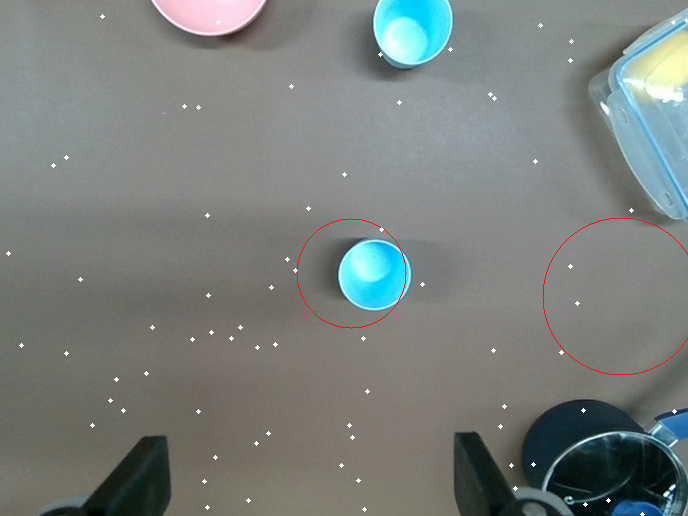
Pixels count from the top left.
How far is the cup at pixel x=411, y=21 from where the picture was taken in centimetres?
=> around 54.3 centimetres
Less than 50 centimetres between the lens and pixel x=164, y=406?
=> no
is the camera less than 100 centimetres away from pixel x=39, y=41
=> yes
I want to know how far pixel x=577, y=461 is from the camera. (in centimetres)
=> around 60.7 centimetres
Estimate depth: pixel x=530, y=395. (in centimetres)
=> around 62.7 centimetres
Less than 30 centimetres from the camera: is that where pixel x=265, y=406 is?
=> no
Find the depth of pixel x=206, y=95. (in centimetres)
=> around 56.6 centimetres
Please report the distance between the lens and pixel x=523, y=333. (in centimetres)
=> around 61.2 centimetres
